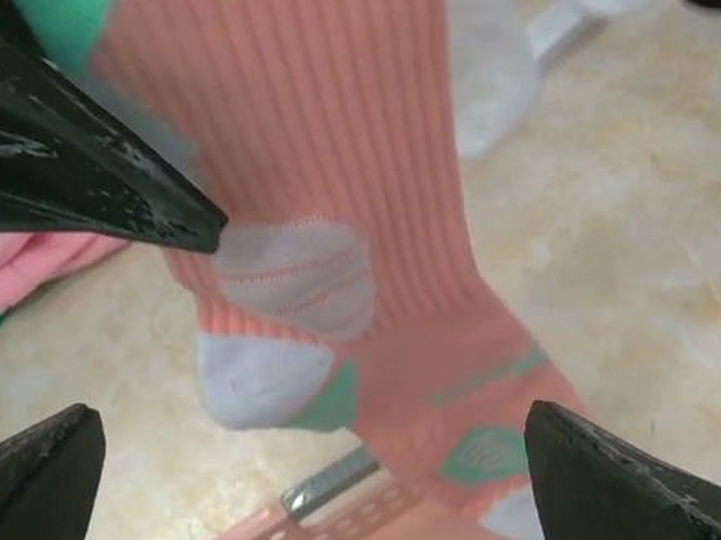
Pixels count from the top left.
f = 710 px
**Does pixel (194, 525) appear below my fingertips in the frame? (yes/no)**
yes

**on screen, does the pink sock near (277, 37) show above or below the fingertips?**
above

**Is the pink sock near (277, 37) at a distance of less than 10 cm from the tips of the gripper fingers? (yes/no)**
yes

